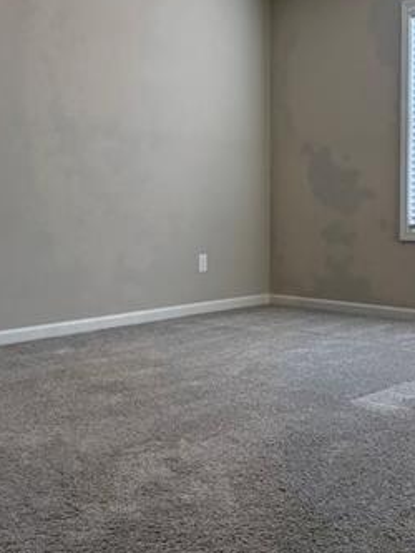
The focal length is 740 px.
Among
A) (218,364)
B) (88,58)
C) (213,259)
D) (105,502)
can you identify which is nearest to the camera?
(105,502)

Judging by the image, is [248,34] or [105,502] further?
[248,34]

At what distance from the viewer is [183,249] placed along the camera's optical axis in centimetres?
513

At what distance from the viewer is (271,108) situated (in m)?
5.67

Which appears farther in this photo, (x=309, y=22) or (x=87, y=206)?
(x=309, y=22)

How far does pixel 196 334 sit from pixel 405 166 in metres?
1.85

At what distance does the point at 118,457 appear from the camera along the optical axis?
2.28m

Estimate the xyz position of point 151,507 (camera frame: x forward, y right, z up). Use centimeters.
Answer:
(190, -14, -57)

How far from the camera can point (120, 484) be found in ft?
6.77

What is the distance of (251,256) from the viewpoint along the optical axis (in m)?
5.66

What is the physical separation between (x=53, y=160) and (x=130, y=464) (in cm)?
252

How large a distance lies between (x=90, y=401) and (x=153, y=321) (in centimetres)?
198

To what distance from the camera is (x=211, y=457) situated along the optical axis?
2.26 meters

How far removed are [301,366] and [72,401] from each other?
1.13 m

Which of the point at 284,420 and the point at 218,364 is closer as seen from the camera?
the point at 284,420

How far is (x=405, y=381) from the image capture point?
320 cm

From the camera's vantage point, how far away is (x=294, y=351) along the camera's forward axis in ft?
12.7

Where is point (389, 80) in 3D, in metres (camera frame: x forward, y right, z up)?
(4.95, 1.26, 1.35)

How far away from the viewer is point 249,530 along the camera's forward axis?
1.76m

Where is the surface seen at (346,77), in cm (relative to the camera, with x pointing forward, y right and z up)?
(518, 100, 144)

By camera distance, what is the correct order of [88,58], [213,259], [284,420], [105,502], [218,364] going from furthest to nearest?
1. [213,259]
2. [88,58]
3. [218,364]
4. [284,420]
5. [105,502]

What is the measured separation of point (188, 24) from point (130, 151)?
1056 mm

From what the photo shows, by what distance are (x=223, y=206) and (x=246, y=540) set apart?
3.85 metres
